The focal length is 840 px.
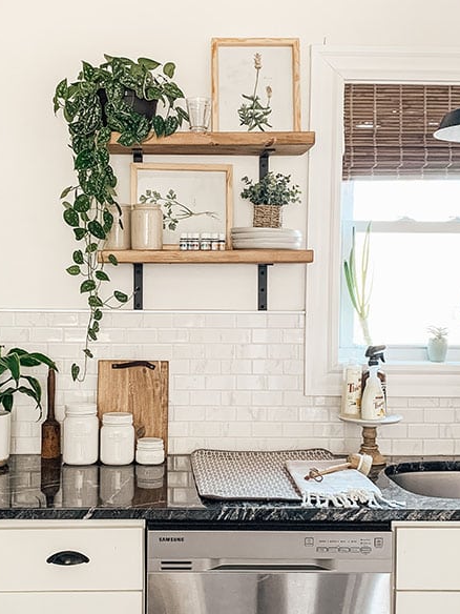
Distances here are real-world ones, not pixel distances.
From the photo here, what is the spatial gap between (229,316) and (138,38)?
3.22ft

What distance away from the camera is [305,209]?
2.87 metres

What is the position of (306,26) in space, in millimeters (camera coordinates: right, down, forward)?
(253, -939, 2862)

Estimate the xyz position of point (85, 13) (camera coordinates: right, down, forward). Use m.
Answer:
(-0.48, -0.98, 2.79)

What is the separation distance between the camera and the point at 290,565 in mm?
2156

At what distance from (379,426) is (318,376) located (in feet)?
0.84

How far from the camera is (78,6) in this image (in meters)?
2.78

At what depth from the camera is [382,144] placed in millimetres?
2920

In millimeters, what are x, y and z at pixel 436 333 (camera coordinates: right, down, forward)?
(719, 95, 2984)

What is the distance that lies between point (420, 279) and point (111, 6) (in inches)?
55.7

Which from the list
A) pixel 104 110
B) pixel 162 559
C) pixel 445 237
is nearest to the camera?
pixel 162 559

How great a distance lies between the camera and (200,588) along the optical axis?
2142 millimetres

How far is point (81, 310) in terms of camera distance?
9.12ft

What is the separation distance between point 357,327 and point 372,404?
0.37m

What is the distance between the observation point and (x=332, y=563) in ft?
7.11

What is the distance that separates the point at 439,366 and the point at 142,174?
3.93 feet

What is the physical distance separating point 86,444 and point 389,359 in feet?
3.65

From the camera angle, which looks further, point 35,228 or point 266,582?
point 35,228

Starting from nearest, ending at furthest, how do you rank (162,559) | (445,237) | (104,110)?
1. (162,559)
2. (104,110)
3. (445,237)

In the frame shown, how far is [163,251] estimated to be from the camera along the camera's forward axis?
2.62 metres

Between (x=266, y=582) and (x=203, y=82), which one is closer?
(x=266, y=582)

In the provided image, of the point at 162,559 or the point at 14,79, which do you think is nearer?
the point at 162,559

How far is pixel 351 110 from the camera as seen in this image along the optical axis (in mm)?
2905
